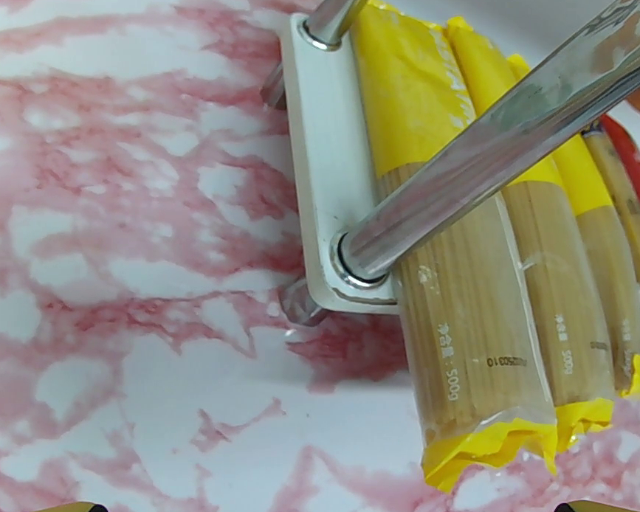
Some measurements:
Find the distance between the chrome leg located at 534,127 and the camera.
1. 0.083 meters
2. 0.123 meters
2.

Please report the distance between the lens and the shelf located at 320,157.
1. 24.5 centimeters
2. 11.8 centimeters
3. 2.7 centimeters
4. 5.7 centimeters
1.

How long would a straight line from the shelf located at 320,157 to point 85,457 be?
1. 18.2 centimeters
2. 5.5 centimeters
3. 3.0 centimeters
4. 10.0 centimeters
1.

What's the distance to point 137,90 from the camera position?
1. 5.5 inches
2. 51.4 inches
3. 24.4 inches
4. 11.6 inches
4.

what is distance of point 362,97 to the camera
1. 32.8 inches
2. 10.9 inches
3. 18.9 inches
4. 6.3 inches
2.

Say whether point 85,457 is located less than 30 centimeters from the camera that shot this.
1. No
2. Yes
2.

